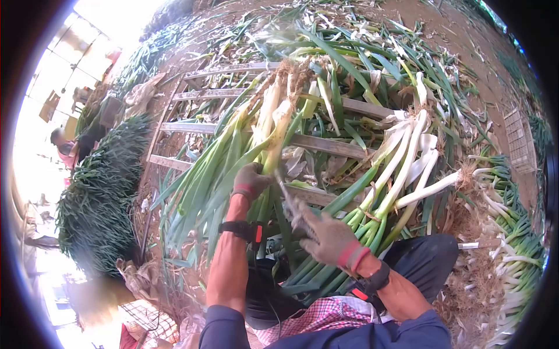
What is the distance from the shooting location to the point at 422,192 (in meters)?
0.394

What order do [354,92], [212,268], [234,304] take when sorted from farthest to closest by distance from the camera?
[354,92]
[212,268]
[234,304]

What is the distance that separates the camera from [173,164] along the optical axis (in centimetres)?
68.4

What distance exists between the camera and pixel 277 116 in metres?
0.476

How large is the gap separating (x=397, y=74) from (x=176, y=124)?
0.988 m

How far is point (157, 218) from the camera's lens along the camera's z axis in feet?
3.575

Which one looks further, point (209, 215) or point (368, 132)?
point (368, 132)

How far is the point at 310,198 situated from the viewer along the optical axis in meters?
0.537

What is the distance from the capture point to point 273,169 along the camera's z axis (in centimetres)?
48.8

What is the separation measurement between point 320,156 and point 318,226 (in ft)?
1.401

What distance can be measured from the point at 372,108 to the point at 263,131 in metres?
0.381

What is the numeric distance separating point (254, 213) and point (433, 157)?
562 millimetres

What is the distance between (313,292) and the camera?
0.465 m

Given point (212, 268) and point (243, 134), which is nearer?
point (212, 268)

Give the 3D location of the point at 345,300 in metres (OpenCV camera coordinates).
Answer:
(0.147, 0.283, 0.359)

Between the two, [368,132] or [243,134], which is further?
[368,132]

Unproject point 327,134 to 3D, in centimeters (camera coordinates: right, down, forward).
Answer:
(17.5, -21.5, 71.9)

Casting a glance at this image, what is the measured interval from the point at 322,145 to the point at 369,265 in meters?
0.384

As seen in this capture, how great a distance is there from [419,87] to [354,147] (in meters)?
0.378

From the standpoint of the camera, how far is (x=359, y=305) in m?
0.337

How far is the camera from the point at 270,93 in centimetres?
54.3

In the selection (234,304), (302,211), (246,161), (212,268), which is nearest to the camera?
(234,304)

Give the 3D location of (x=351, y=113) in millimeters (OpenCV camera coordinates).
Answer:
(316, -346, 770)
